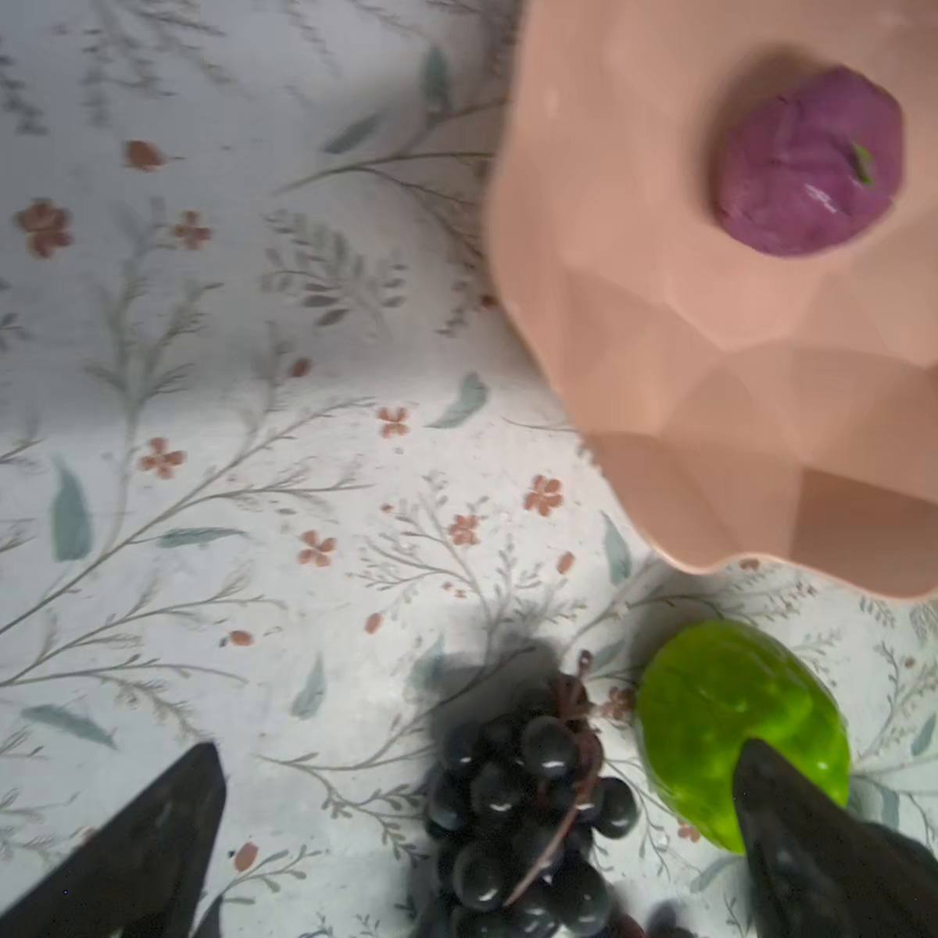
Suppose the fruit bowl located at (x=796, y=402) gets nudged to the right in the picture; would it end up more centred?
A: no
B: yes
A
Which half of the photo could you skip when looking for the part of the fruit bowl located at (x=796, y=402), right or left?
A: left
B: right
A
